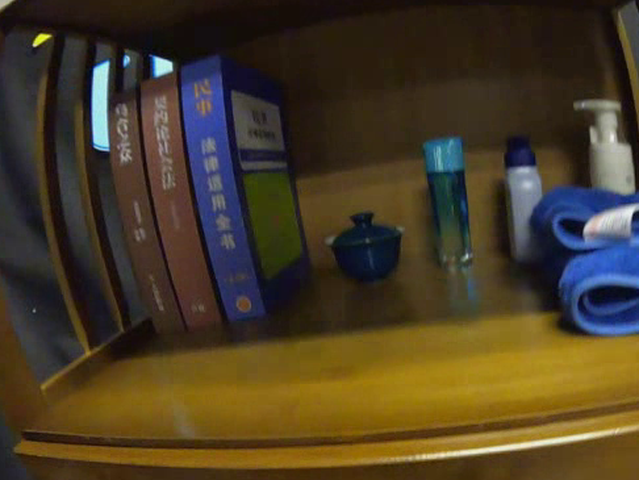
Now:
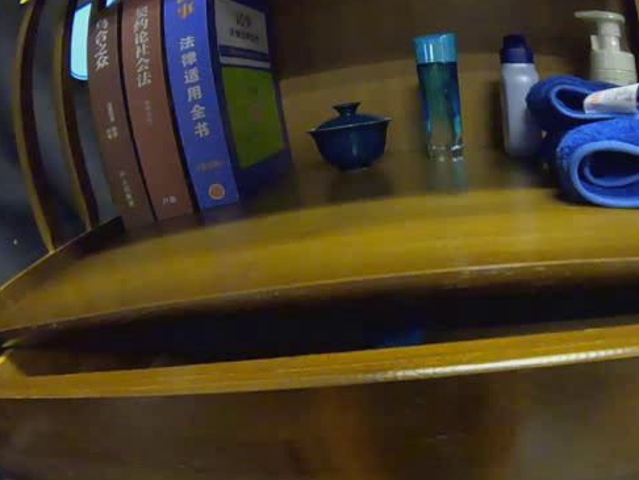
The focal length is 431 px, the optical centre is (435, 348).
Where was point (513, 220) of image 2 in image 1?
[520, 359]
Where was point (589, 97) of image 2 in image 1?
[588, 225]
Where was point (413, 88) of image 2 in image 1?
[423, 191]
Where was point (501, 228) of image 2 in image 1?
[509, 369]
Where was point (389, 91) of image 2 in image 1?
[401, 193]
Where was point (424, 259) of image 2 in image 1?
[443, 410]
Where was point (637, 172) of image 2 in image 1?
[632, 298]
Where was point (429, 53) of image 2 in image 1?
[438, 160]
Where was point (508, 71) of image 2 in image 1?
[512, 177]
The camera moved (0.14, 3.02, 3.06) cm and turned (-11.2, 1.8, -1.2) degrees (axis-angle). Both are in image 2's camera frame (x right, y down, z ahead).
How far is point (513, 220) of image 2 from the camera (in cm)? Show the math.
Same point in image 1: (520, 359)
Lens distortion: too large to triangulate
Depth ≈ 18.1 cm
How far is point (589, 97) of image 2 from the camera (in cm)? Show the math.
Same point in image 1: (588, 225)
Lens distortion: too large to triangulate
Depth ≈ 18.2 cm
